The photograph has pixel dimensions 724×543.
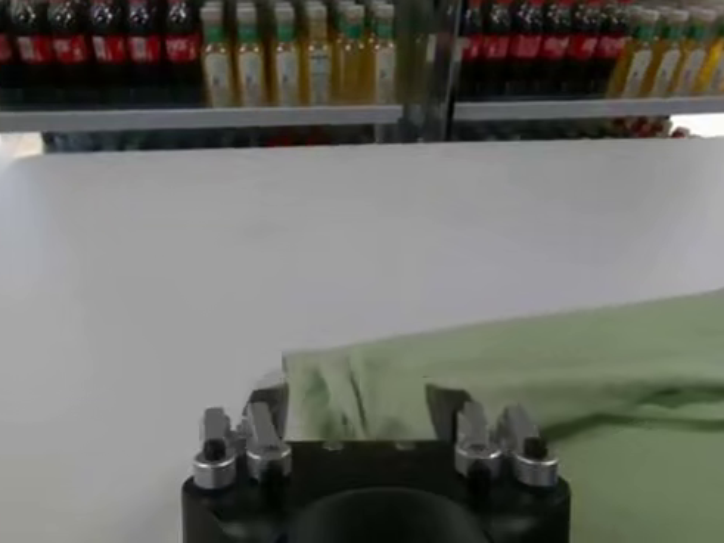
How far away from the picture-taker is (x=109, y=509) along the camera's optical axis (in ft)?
0.73

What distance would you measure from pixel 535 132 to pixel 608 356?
4.085 feet

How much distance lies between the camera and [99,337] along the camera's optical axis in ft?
1.05

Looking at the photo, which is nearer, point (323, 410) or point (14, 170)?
point (323, 410)

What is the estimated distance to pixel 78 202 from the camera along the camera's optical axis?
0.48 meters

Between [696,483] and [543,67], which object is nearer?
[696,483]

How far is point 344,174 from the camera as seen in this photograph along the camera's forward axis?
0.58m

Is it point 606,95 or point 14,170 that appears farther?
point 606,95

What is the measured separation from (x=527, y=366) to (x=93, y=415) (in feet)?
0.88

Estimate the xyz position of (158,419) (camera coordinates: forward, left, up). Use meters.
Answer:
(0.269, 0.116, -0.085)

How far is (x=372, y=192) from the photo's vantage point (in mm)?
538

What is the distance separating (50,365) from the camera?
11.66 inches

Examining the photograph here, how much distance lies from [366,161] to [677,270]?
1.147 ft

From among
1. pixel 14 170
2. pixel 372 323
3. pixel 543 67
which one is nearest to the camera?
pixel 372 323

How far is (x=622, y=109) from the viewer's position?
4.034 ft

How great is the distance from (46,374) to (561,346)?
33.9 cm

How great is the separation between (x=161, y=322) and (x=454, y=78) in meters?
0.86

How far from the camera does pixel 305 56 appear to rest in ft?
3.38

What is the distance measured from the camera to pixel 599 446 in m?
0.27

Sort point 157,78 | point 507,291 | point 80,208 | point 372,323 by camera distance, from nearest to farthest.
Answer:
1. point 372,323
2. point 507,291
3. point 80,208
4. point 157,78

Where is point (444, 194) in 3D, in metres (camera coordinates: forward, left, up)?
(0.549, -0.090, 0.085)

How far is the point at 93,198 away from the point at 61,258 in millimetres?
117

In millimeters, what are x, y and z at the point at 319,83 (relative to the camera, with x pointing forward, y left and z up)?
(1058, 94, 407)
